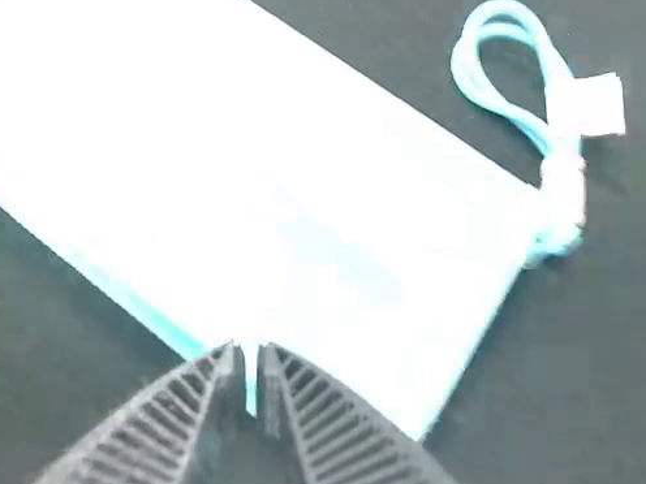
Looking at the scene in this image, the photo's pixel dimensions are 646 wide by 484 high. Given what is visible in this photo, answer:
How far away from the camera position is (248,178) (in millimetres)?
201

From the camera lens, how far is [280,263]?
0.188 meters

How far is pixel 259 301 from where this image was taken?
18.1cm

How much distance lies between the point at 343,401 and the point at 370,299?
0.086 meters

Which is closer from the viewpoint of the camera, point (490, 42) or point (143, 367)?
point (143, 367)

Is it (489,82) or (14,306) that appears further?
(489,82)

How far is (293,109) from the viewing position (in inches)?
8.69

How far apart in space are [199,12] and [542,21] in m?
0.163

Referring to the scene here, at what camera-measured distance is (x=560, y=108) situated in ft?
0.848

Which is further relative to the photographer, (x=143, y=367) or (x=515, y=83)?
(x=515, y=83)

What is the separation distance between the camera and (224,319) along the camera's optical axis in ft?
0.576

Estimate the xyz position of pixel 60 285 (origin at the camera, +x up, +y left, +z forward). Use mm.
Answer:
(-14, 85, 188)

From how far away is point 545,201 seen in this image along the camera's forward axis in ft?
0.771

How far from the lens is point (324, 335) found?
18.0 centimetres

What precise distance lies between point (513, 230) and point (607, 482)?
0.301 feet

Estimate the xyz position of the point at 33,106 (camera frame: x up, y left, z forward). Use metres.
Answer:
(0.048, 0.103, 0.209)

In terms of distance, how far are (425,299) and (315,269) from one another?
0.039 meters

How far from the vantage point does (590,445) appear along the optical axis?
0.664 feet

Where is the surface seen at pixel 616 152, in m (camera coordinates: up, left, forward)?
(0.039, -0.129, 0.264)

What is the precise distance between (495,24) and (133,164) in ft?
0.594

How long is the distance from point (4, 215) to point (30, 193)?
0.039 ft
